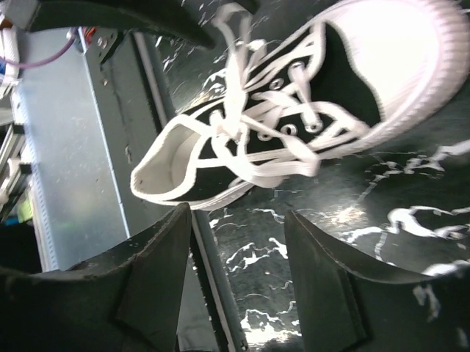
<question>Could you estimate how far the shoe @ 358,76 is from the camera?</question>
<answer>161mm.</answer>
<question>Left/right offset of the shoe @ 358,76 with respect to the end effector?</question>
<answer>70mm right.</answer>
